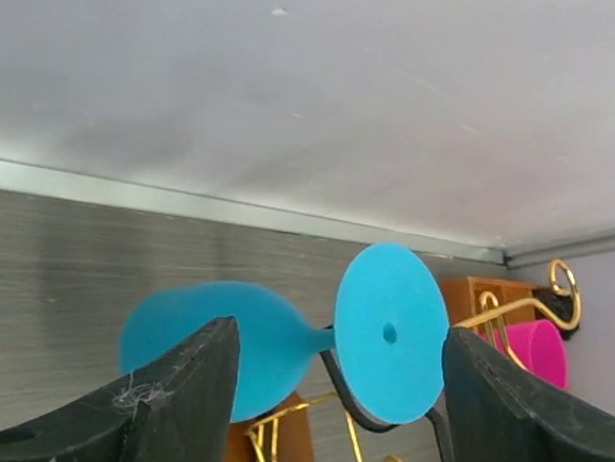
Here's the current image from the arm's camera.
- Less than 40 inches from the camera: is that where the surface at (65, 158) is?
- Yes.
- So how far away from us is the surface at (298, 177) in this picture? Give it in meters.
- Approximately 0.493 meters.
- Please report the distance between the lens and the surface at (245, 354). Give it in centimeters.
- Approximately 27.5 centimeters.
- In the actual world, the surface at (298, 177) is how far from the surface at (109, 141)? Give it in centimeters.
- Approximately 16.2 centimeters.
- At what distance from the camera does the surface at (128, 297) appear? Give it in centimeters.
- Approximately 43.4 centimeters.
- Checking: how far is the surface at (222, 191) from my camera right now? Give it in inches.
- Approximately 20.0 inches.
